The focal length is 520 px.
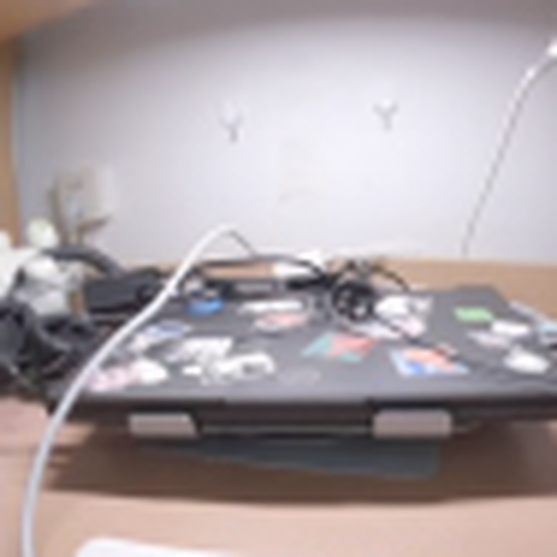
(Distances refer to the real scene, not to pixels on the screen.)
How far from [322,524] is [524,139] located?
0.600 m

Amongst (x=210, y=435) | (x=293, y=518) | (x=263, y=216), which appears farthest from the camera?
(x=263, y=216)

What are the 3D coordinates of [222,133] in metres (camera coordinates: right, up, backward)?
(-0.087, 0.215, -0.739)

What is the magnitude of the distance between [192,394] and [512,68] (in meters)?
0.612

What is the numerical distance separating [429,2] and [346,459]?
62.1 cm

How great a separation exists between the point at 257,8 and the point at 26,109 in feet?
1.386

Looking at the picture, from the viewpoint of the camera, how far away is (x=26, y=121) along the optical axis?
79.5 centimetres

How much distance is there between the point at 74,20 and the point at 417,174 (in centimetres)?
62.6

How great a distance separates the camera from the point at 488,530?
242 millimetres

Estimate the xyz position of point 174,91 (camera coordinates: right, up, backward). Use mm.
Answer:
(-163, 285, -737)

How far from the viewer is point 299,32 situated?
68.4 centimetres

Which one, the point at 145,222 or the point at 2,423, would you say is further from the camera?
the point at 145,222

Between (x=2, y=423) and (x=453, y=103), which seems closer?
(x=2, y=423)

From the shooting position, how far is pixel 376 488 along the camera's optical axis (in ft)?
0.958

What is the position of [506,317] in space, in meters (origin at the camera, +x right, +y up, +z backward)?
(0.190, -0.028, -0.406)

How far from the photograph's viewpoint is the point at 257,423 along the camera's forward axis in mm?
301

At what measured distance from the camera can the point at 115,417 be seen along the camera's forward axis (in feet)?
1.029

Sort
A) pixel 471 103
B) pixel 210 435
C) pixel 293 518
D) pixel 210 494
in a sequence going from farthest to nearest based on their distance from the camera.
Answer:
pixel 471 103
pixel 210 435
pixel 210 494
pixel 293 518

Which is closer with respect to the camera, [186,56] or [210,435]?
[210,435]

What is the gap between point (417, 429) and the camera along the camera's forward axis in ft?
0.917

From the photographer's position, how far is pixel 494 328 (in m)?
0.378

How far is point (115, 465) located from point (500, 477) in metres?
0.266

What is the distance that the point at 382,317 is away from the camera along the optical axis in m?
0.410
